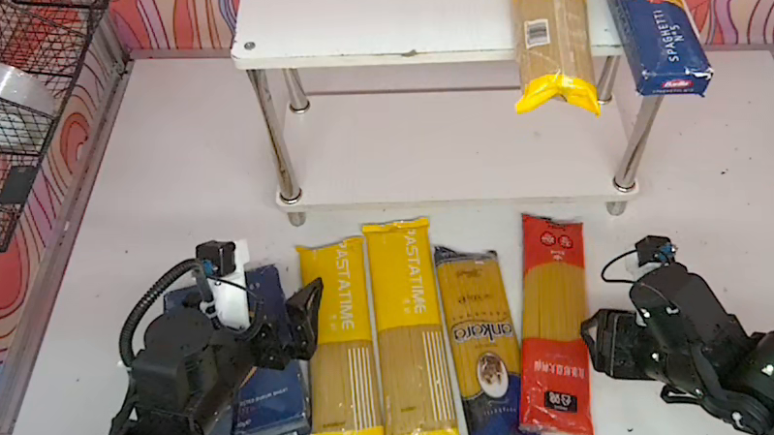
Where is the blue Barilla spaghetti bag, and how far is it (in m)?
(671, 67), 0.689 m
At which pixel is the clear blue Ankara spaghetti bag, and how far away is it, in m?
(503, 422), 0.818 m
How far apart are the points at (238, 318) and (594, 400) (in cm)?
44.8
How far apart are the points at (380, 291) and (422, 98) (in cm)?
30.1
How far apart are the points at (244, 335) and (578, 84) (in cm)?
40.0
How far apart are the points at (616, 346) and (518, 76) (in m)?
0.295
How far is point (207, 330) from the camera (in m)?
0.617
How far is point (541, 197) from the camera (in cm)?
97.4
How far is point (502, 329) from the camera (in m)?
0.897
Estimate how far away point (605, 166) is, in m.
1.004
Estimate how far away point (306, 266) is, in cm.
96.0
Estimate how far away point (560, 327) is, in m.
0.891
